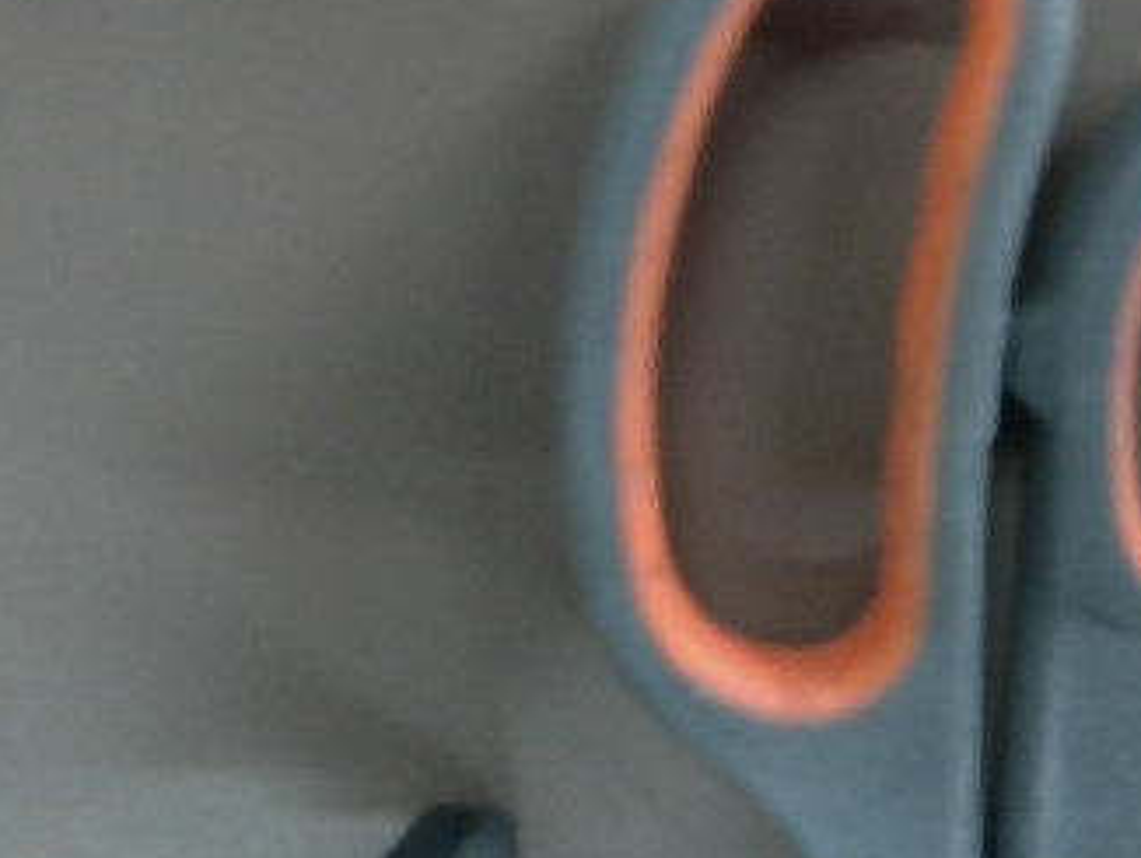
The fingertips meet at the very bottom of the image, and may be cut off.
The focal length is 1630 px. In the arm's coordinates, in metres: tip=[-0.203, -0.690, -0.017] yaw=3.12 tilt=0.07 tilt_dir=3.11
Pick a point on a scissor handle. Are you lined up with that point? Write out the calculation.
Scissor handle: pixel (848, 730)
Going straight down, the gripper lands at: (817, 846)
Error right in the image: about 0.000 m
Error up in the image: about 0.022 m
Image right, in the arm's axes = (cos(yaw), sin(yaw)) = (cos(3.12), sin(3.12)) = (-1.000, 0.022)
Image up, in the arm's axes = (-sin(yaw), cos(yaw)) = (-0.022, -1.000)
Move = error right * image right + error up * image up = 0.000 * (-1.000, 0.022) + 0.022 * (-0.022, -1.000) = (0.000, -0.022) m
Target = tip + move = (-0.203, -0.690) + (0.000, -0.022) = (-0.203, -0.712) m
Distance to move = sqrt(0.000^2 + (-0.022)^2) = 0.022 m
Lined up (within 0.02 m)? 0.022 >= 0.02, so no
